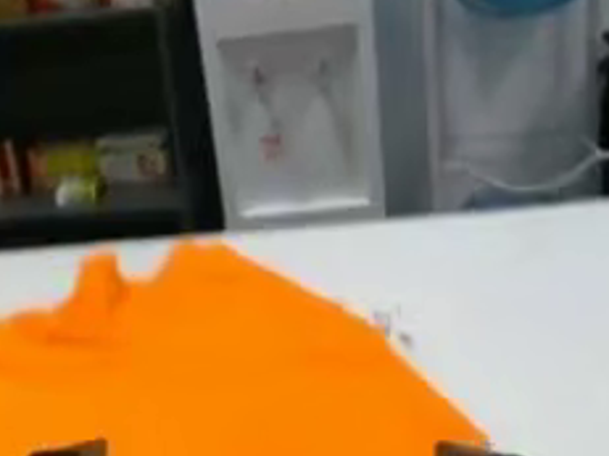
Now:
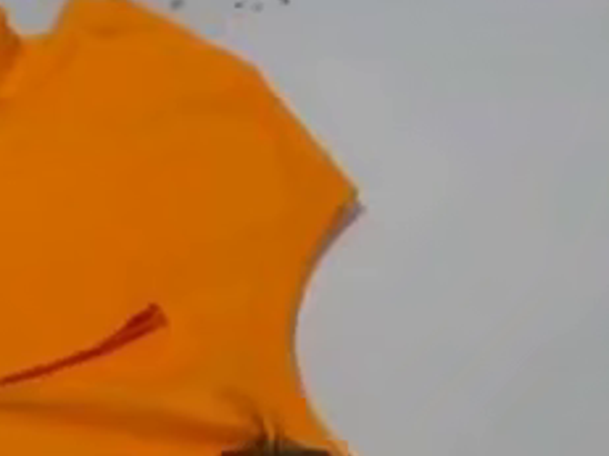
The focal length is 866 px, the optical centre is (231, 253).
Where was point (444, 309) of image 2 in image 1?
out of view
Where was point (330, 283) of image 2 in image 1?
out of view
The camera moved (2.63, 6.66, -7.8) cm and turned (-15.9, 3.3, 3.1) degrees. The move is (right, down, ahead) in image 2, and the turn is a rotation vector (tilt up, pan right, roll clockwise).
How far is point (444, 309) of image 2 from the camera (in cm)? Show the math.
Match in image 1: out of view, so can't triangulate
Depth by eye: about 30.7 cm
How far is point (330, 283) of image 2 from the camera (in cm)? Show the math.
Match in image 1: out of view, so can't triangulate
Depth by eye: about 32.7 cm
